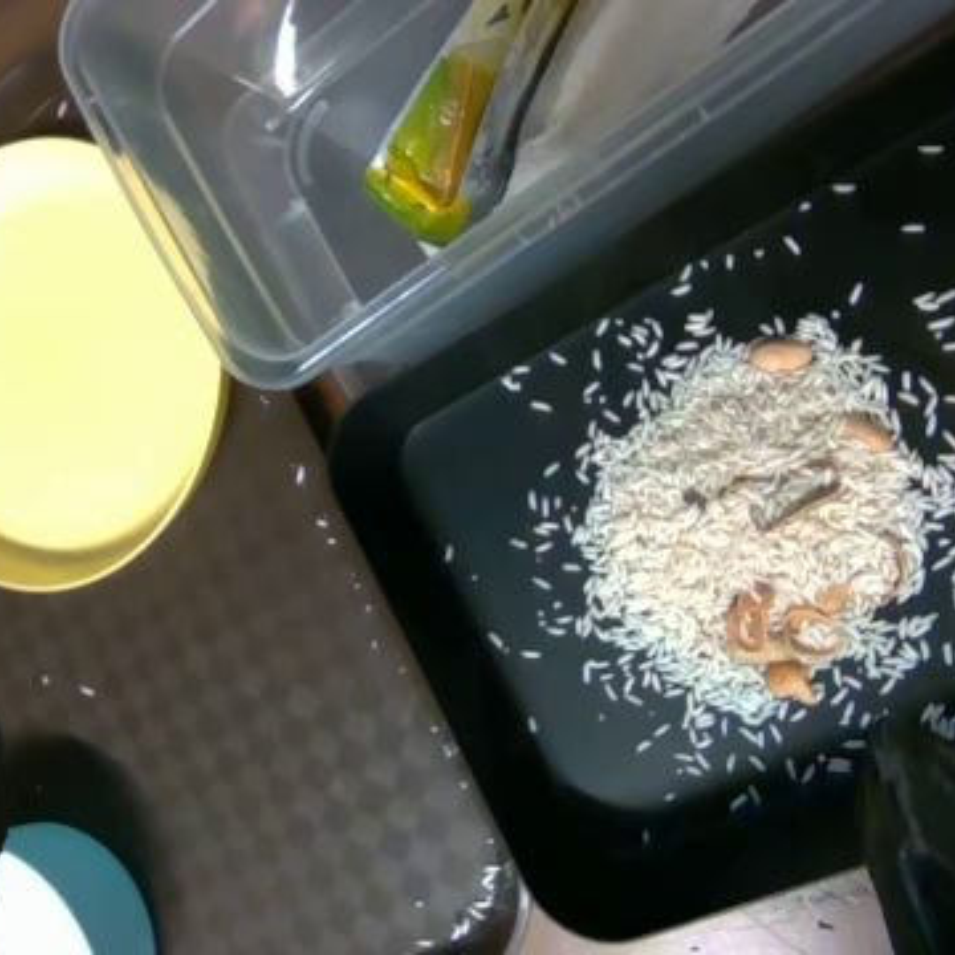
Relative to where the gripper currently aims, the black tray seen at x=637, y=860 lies 7.1 cm right and 16.5 cm down.
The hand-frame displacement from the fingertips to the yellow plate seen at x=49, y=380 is 16.3 cm left, 4.6 cm down and 28.1 cm forward.
